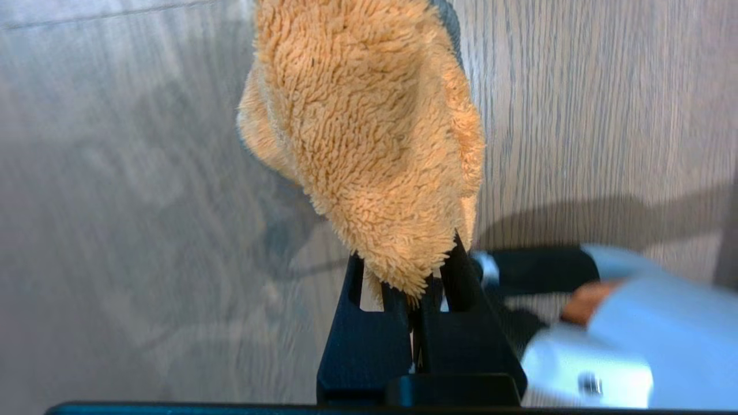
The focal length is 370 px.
What's the camera's distance to the surface at (574, 78)?
26.8 cm
The surface at (723, 182) is it farther from camera than the surface at (76, 92)? (Y/N)
Y
For this image, determine the depth of the surface at (642, 83).
27.7 cm
